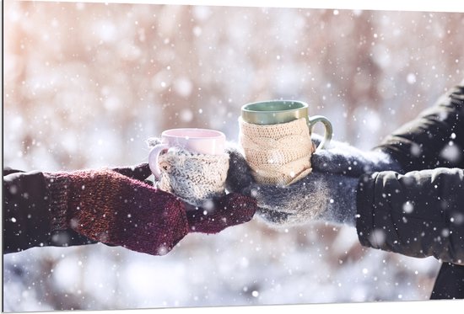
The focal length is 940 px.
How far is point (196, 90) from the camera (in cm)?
148.4
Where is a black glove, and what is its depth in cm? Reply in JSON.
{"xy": [295, 195], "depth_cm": 118.6}
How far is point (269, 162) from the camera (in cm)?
117.5
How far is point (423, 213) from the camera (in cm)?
126.3
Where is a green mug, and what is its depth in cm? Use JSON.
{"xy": [284, 115], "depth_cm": 117.0}
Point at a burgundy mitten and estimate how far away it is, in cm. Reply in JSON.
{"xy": [133, 209], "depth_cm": 113.5}
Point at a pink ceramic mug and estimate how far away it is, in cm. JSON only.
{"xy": [187, 143], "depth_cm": 114.4}
